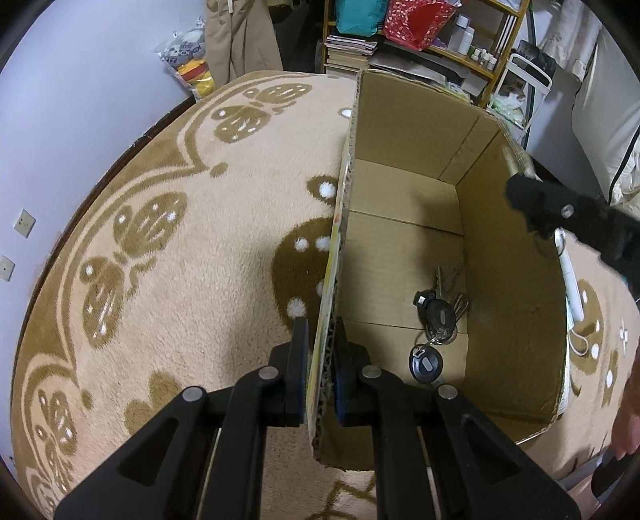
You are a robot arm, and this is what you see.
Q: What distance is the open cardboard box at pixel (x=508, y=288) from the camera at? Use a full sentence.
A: The z-distance from the camera to the open cardboard box at pixel (x=508, y=288) is 0.145 meters.
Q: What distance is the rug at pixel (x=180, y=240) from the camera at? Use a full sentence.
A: The z-distance from the camera to the rug at pixel (x=180, y=240) is 0.214 meters.
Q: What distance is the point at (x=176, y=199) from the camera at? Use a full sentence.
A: The z-distance from the camera to the point at (x=176, y=199) is 0.236 meters.
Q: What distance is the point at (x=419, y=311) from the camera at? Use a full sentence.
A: The z-distance from the camera to the point at (x=419, y=311) is 0.191 meters.
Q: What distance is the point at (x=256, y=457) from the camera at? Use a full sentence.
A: The z-distance from the camera to the point at (x=256, y=457) is 0.045 meters.
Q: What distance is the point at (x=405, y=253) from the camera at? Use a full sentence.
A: The z-distance from the camera to the point at (x=405, y=253) is 0.210 meters.
